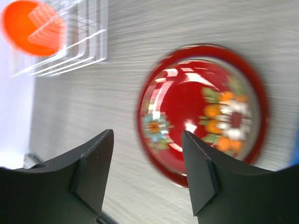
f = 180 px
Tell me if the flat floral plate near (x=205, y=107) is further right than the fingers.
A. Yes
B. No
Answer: A
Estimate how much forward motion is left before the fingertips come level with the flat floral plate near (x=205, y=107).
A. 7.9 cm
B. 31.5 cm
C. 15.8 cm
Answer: A
